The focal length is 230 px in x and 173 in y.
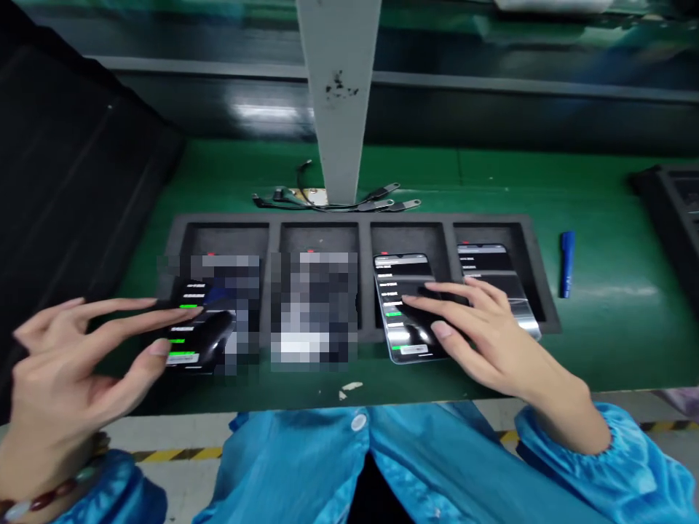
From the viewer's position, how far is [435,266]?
311 mm

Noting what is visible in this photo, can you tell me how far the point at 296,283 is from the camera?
0.924ft

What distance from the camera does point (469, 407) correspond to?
0.371m

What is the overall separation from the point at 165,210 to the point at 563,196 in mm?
622

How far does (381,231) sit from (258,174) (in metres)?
0.247

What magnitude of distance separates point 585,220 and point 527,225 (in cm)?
13.5

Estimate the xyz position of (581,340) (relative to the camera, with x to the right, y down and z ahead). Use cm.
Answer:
(33.3, 14.9, 31.0)

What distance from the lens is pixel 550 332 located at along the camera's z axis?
27.9 cm

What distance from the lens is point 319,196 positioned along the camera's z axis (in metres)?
0.346

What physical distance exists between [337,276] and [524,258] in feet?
0.893

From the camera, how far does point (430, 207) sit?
1.154 ft

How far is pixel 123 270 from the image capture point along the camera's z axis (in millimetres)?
300

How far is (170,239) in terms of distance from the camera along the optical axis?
295mm

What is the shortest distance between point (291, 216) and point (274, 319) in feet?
0.572

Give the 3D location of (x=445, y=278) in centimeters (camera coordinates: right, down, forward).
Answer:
(13.2, 3.0, 30.4)

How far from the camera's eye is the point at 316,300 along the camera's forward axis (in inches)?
11.39

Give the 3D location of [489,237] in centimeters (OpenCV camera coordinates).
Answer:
(21.1, -4.9, 32.9)

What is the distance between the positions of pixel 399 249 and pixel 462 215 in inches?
4.44
